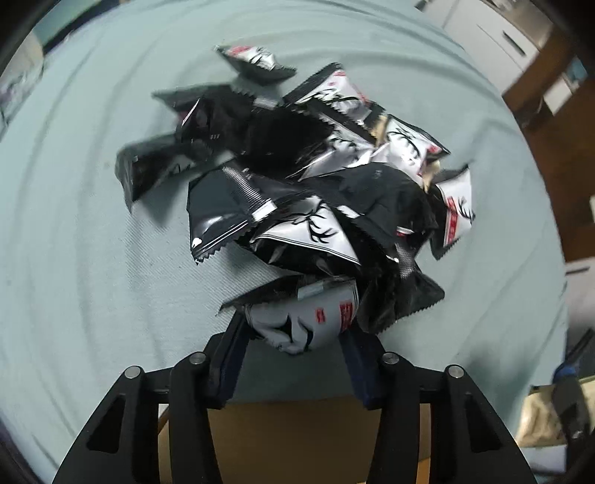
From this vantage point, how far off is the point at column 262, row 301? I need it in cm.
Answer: About 9.2 cm.
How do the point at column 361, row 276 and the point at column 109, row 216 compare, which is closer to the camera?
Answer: The point at column 361, row 276.
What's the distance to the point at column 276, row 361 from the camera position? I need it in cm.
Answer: About 11.9 cm.
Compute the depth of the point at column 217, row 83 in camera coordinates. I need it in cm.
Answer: About 14.0 cm.
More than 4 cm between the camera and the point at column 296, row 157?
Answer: Yep.
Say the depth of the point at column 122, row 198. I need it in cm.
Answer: About 12.0 cm.
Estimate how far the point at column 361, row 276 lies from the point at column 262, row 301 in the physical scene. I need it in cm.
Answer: About 4.1 cm.
